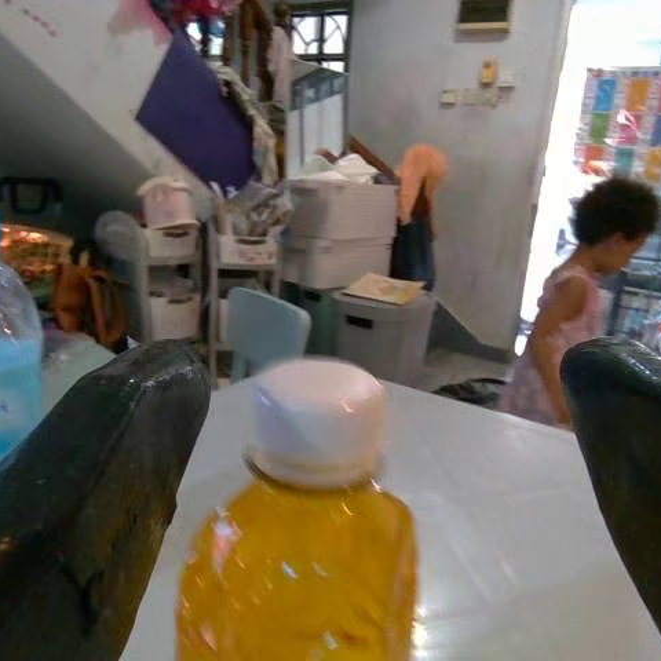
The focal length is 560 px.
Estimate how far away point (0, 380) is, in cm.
24.9
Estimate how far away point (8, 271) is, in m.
0.260
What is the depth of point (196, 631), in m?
0.118
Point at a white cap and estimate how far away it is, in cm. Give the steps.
Position in the image: (318, 420)
Edge pixels: (315, 358), (315, 488)
Span in pixels = 488 − 358 = 130 px
Actual span ≈ 2.6 cm
Depth = focal length × actual span / span in pixels = 560 × 2.6 / 130 = 11.2 cm
